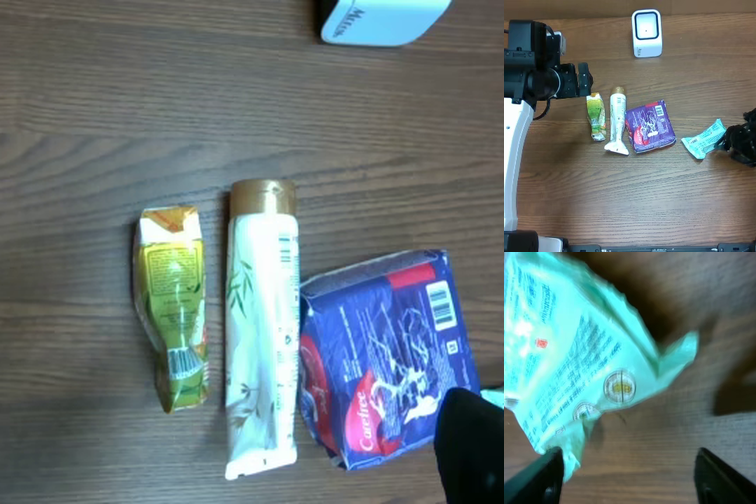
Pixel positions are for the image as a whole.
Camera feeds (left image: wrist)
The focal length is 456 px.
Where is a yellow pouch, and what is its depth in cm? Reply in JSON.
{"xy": [172, 300], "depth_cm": 28.7}
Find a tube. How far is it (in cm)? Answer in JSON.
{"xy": [259, 336], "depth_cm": 30.7}
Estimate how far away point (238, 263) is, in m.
0.32
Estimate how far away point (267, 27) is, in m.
0.37
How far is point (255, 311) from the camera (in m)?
0.31
